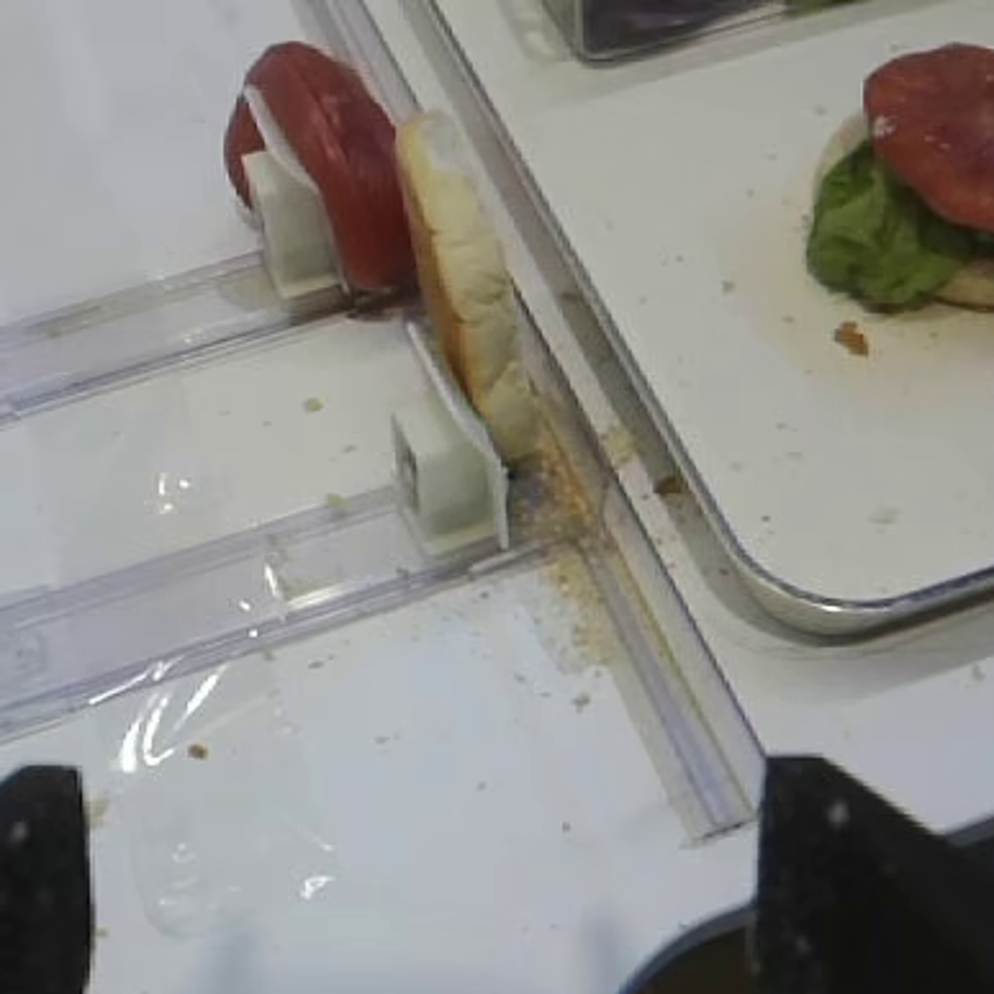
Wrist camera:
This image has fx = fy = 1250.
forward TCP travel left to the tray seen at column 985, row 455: 21.3 centimetres
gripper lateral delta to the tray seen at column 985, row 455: right by 15.0 centimetres
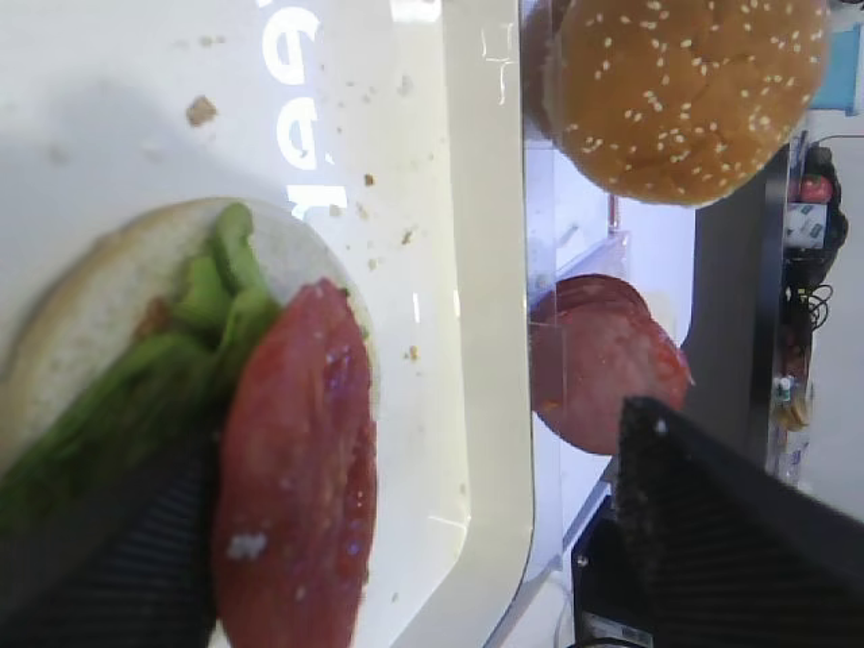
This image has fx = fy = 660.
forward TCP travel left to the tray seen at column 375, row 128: 9.5 centimetres
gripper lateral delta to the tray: left by 1.7 centimetres
